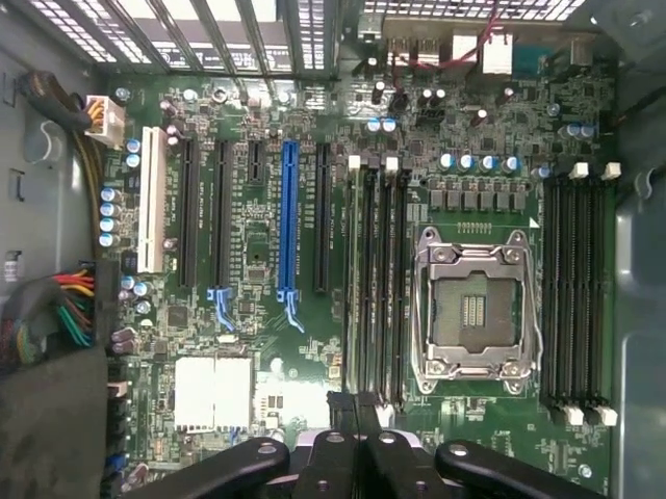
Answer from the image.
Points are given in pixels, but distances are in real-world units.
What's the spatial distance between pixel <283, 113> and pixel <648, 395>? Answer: approx. 10.7 in
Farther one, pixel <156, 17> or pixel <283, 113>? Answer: pixel <283, 113>
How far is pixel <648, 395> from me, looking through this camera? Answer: approx. 9.1 in
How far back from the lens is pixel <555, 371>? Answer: approx. 10.0 in
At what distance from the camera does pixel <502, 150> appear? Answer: approx. 10.1 in
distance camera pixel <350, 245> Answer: approx. 10.0 in
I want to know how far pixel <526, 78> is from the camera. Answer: approx. 10.2 in
